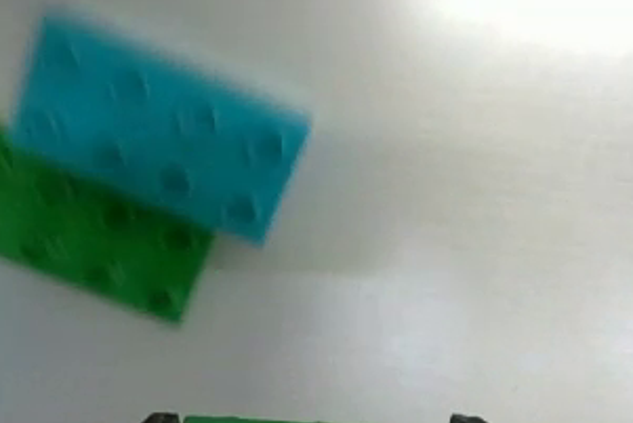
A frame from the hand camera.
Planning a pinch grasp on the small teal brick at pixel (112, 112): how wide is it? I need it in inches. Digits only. 1.3
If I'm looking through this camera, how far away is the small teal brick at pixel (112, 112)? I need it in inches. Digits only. 7.2
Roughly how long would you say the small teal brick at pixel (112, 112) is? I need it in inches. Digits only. 2.4
